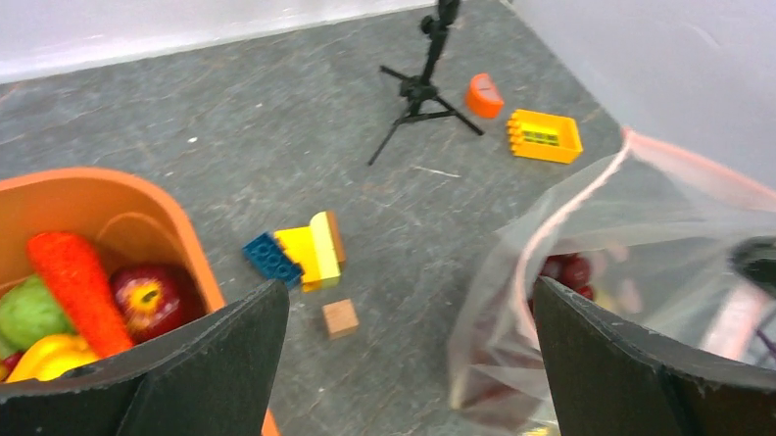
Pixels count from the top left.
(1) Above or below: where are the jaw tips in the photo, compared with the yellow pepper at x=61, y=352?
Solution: above
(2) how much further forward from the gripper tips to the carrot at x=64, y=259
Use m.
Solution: 0.102 m
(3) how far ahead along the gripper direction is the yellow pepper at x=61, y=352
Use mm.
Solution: 42 mm
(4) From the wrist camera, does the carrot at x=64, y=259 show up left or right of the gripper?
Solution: left
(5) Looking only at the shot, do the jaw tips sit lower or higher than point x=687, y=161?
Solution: lower
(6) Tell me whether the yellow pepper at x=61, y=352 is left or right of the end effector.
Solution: left
